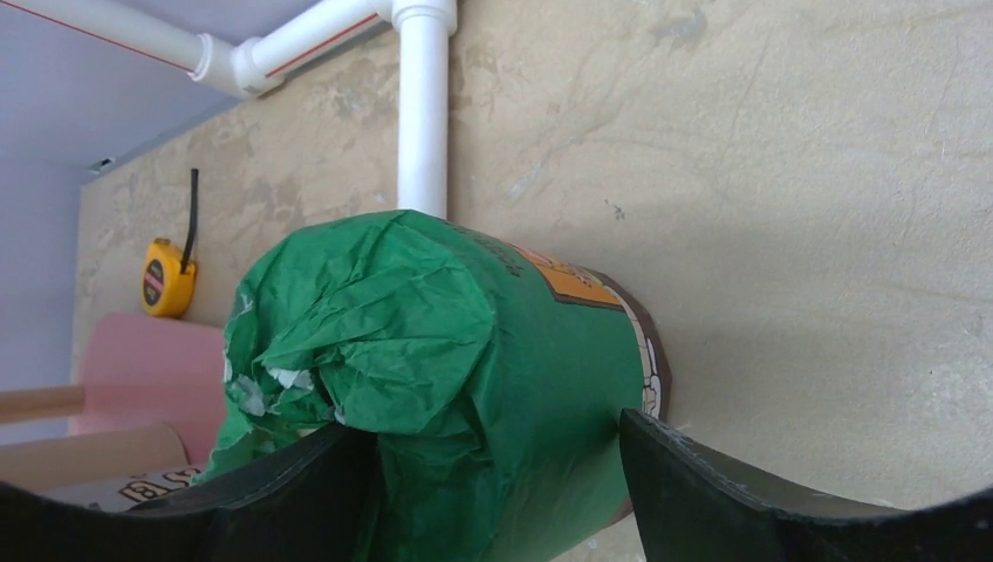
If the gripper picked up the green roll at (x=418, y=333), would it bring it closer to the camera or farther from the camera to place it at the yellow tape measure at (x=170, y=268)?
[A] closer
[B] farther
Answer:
[B]
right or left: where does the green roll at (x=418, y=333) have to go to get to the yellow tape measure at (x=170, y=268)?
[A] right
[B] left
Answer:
[B]
